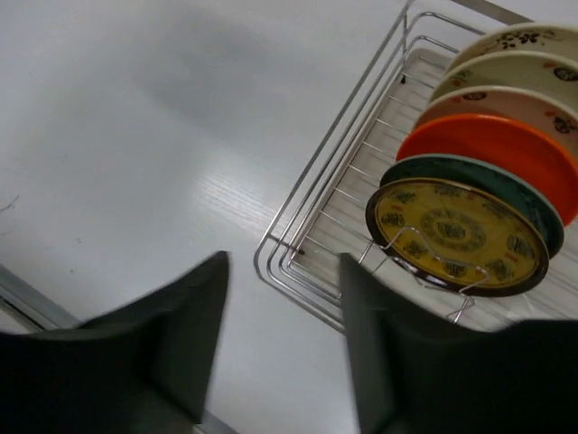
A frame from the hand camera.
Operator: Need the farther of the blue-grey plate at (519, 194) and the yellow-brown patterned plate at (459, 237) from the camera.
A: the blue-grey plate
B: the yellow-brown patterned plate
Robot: B: the yellow-brown patterned plate
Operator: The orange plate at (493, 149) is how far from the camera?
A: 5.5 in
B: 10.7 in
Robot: B: 10.7 in
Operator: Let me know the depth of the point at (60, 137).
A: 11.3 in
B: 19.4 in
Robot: B: 19.4 in
